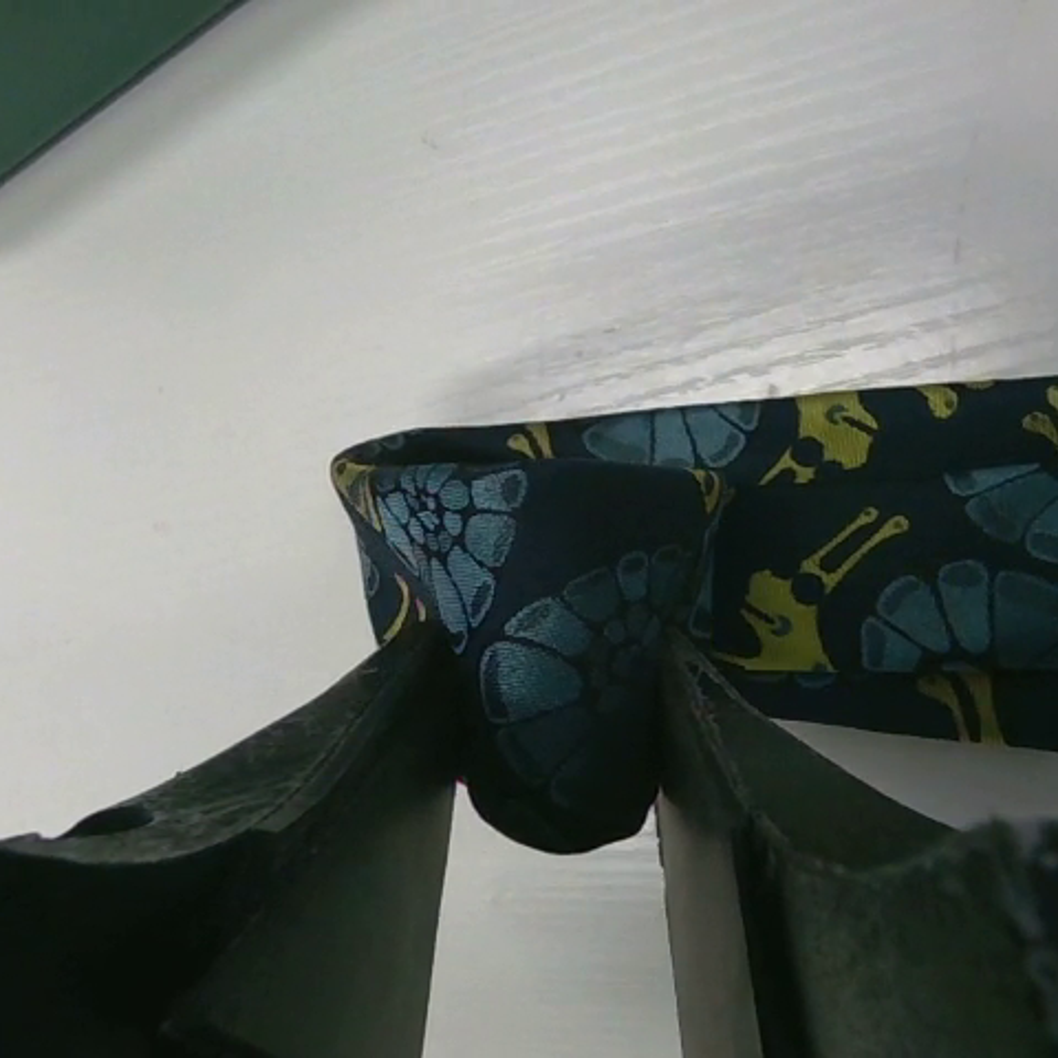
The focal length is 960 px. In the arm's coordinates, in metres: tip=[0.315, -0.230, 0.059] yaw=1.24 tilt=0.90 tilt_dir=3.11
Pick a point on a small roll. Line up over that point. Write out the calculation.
Small roll: pixel (558, 662)
Spot straight below the gripper: (551, 646)
Offset right in the picture ≈ 0.012 m
Offset up in the picture ≈ 0.002 m
Picture right, in the arm's axes = (cos(yaw), sin(yaw)) = (cos(1.24), sin(1.24)) = (0.325, 0.946)
Picture up, in the arm's axes = (-sin(yaw), cos(yaw)) = (-0.946, 0.325)
Move = offset right × picture right + offset up × picture up = 0.012 × (0.325, 0.946) + 0.002 × (-0.946, 0.325) = (0.002, 0.012) m
Goal = tip + move = (0.315, -0.230) + (0.002, 0.012) = (0.317, -0.218) m
Length of the move = √(0.002² + 0.012²) = 0.012 m
Lined up already (within 0.02 m)? 0.012 < 0.02, so yes
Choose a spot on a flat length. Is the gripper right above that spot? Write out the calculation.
Flat length: pixel (1048, 576)
Spot straight below the gripper: (551, 646)
Offset right in the picture ≈ 0.074 m
Offset up in the picture ≈ 0.010 m
Picture right, in the arm's axes = (cos(yaw), sin(yaw)) = (cos(1.24), sin(1.24)) = (0.325, 0.946)
Picture up, in the arm's axes = (-sin(yaw), cos(yaw)) = (-0.946, 0.325)
Move = offset right × picture right + offset up × picture up = 0.074 × (0.325, 0.946) + 0.010 × (-0.946, 0.325) = (0.015, 0.073) m
Goal = tip + move = (0.315, -0.230) + (0.015, 0.073) = (0.330, -0.157) m
Length of the move = √(0.015² + 0.073²) = 0.075 m
Lined up (within 0.02 m)? 0.075 ≥ 0.02, so no
